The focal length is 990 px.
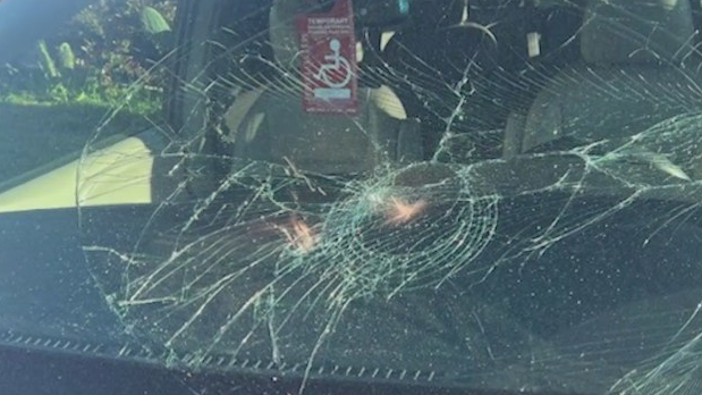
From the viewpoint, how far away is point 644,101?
176 cm

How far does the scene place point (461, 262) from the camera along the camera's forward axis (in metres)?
1.61

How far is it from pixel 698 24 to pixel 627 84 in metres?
0.16

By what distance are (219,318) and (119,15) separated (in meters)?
0.80

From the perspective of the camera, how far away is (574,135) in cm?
179

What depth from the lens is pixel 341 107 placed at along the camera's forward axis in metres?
1.93

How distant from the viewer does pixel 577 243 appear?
1575mm

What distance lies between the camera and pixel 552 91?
1.83m

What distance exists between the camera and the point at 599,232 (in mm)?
1581

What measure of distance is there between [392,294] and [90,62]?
956mm

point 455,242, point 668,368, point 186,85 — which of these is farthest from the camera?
point 186,85

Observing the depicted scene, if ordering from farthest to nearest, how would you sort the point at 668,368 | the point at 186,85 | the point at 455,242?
1. the point at 186,85
2. the point at 455,242
3. the point at 668,368

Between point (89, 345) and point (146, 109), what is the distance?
67 cm

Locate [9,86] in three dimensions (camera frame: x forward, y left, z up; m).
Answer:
(2.22, 0.75, 0.24)

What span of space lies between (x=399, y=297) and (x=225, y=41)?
2.56 feet

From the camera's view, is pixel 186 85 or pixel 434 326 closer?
pixel 434 326

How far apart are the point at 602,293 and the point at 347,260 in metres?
0.43

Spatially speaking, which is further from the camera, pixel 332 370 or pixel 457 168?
pixel 457 168

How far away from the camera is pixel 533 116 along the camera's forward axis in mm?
1799

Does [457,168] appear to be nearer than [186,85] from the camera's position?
Yes

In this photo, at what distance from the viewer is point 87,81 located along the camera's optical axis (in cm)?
217

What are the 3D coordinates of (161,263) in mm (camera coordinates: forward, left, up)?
(1777, 337, -118)

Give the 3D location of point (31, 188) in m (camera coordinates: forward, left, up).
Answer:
(2.16, 0.69, 0.02)
